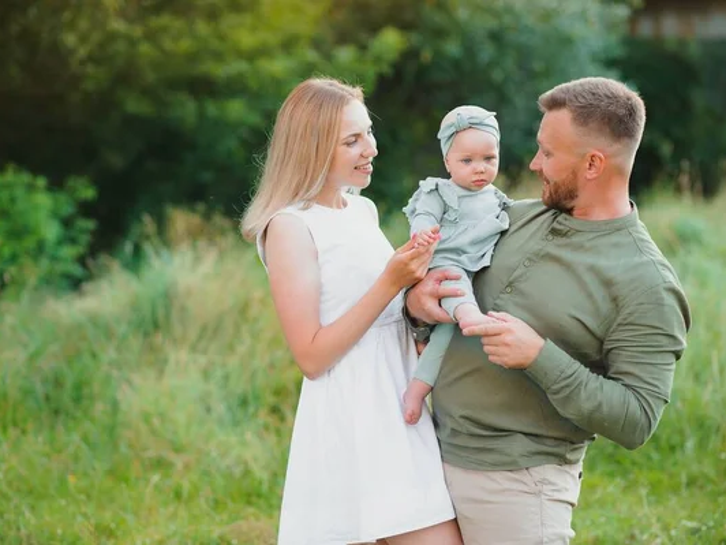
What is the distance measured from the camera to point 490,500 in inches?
118

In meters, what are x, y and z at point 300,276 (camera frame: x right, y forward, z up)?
(-0.18, 3.08, -0.01)

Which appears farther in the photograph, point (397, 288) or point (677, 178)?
point (677, 178)

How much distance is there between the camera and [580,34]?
1241 cm

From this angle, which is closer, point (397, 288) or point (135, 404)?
point (397, 288)

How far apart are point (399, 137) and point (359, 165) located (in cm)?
956

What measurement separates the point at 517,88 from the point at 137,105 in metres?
4.69

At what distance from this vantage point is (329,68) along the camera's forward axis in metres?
11.1

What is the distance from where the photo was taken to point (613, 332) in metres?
2.88

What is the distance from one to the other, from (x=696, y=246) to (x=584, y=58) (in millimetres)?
4160

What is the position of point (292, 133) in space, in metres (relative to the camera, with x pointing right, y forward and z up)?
(-0.22, 3.25, 0.43)

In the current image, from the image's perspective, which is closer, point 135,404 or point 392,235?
point 135,404

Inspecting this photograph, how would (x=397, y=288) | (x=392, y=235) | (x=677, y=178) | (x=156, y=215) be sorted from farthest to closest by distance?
(x=677, y=178), (x=156, y=215), (x=392, y=235), (x=397, y=288)

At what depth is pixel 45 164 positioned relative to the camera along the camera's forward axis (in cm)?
1134

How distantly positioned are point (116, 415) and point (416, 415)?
349 centimetres

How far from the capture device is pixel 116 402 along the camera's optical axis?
6.28 m

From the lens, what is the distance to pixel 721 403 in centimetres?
584

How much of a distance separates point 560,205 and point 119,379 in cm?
417

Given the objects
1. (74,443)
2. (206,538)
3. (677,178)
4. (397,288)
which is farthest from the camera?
(677,178)

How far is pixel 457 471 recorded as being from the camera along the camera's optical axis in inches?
121

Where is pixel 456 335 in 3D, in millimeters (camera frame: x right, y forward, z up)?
(275, 3092, -185)

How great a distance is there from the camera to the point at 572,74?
12.6m

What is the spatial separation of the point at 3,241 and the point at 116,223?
9.00ft
